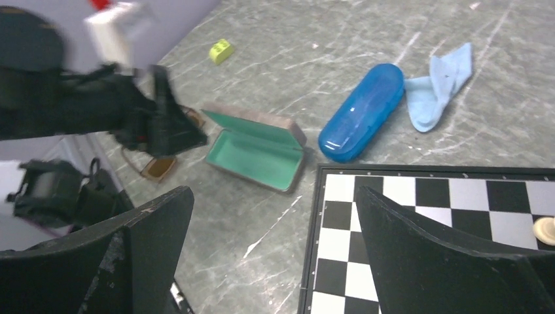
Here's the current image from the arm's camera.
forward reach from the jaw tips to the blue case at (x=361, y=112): 21.0 centimeters
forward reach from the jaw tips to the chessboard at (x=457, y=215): 6.6 centimeters
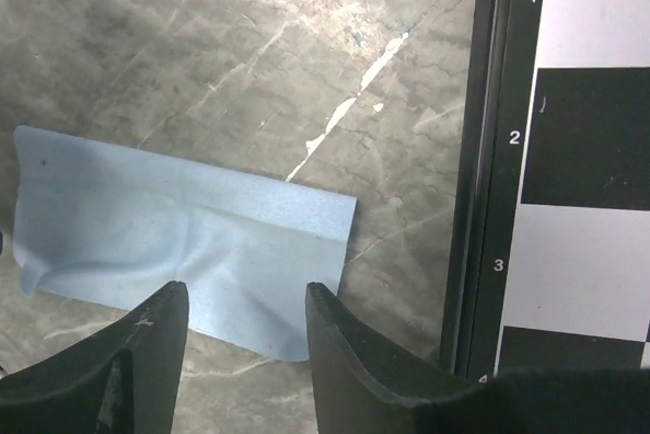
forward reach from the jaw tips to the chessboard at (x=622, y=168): 0.9 centimeters
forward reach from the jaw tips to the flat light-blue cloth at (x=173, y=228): 3.6 centimeters
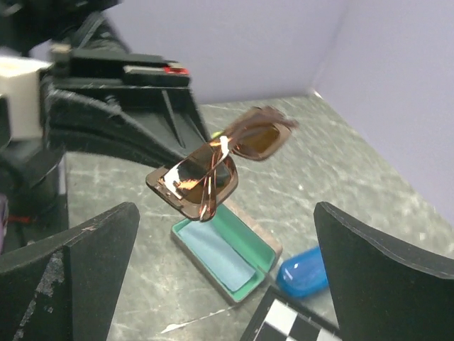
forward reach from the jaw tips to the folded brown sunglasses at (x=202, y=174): 4.3 centimeters
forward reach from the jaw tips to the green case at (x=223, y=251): 13.6 centimeters
